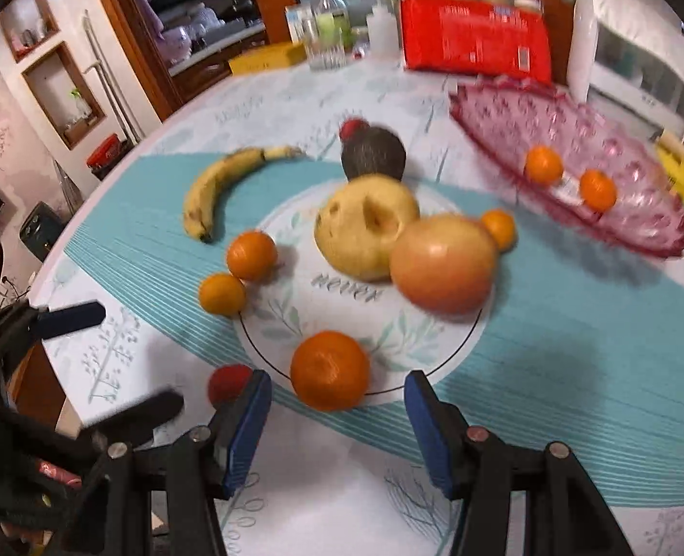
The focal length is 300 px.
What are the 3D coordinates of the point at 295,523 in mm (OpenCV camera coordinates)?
(-28, 147, 130)

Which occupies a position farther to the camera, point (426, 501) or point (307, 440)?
point (307, 440)

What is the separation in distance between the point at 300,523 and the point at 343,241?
0.176 meters

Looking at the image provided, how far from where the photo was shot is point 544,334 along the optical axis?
17.0cm

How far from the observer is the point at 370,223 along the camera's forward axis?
0.180 metres

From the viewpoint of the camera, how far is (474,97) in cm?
24.7

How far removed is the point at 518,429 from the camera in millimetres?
141

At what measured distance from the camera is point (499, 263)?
20.5cm

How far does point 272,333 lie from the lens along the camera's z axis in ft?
0.663

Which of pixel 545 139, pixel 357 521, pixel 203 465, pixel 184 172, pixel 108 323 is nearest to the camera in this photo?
pixel 203 465

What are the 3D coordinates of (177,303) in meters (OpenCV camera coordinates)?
(-0.144, 0.020, 0.230)

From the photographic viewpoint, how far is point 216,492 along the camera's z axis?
0.191 ft

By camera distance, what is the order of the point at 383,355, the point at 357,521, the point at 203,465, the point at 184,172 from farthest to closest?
the point at 184,172 > the point at 383,355 > the point at 357,521 > the point at 203,465

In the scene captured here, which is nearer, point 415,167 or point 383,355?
point 383,355

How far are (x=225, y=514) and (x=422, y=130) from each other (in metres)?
0.415

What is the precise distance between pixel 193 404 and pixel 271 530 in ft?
0.344

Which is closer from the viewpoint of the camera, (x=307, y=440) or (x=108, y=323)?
(x=307, y=440)

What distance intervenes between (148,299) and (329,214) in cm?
19.6

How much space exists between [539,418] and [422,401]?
11.7 cm

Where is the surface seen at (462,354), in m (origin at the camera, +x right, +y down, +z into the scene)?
(0.078, 0.048, 0.174)

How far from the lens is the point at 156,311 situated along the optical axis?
0.229 meters

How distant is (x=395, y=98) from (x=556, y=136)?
23.4cm

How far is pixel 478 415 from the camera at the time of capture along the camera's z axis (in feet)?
0.498
